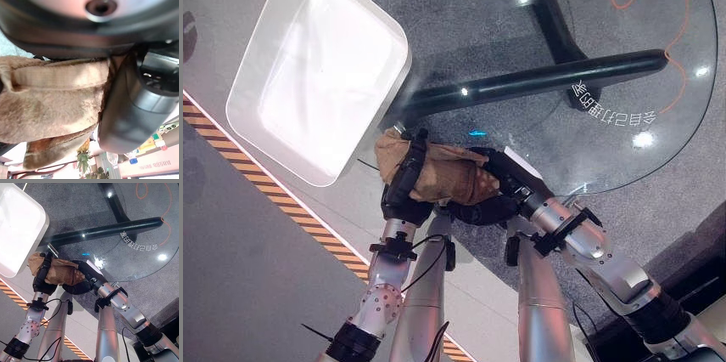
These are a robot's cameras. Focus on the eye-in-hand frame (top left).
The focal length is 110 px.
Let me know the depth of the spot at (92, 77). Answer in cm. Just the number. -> 7.4
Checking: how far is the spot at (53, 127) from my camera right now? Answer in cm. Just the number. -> 8.1
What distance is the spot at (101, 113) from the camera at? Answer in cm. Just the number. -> 8.5
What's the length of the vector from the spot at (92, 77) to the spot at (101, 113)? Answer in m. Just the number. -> 0.029
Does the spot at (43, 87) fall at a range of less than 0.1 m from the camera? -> yes
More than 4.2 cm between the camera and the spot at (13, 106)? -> yes
